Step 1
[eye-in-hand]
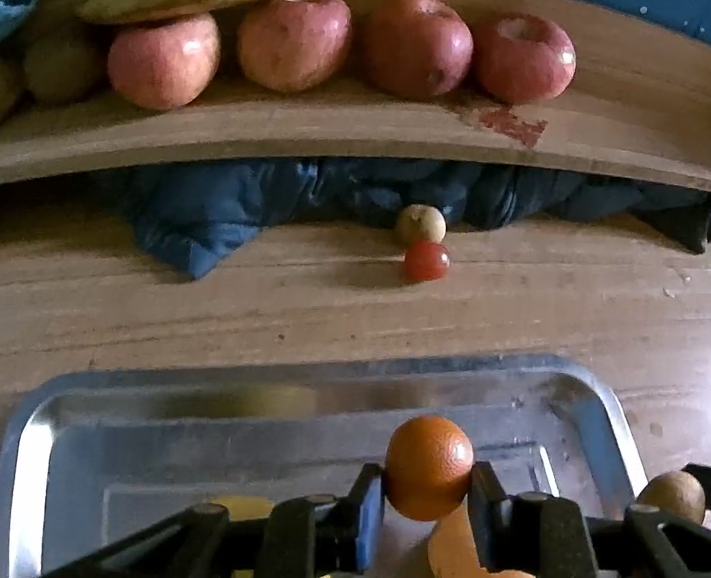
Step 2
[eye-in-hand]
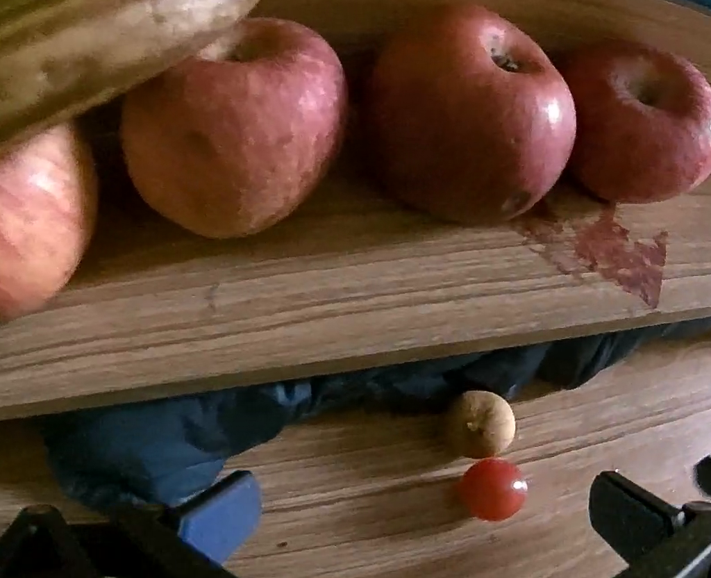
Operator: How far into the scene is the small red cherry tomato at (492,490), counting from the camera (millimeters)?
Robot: I'd estimate 172 millimeters.
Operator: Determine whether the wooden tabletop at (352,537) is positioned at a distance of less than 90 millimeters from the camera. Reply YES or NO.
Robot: NO
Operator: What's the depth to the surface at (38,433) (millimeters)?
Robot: Somewhere near 183 millimeters.
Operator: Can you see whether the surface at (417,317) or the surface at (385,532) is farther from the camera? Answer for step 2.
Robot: The surface at (385,532), by depth.
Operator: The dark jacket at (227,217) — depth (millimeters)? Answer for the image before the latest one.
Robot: Somewhere near 284 millimeters.
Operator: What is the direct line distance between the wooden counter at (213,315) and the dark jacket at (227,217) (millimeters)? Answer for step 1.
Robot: Straight line: 56 millimeters.
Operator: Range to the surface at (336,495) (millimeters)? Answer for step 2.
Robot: Estimated at 184 millimeters.
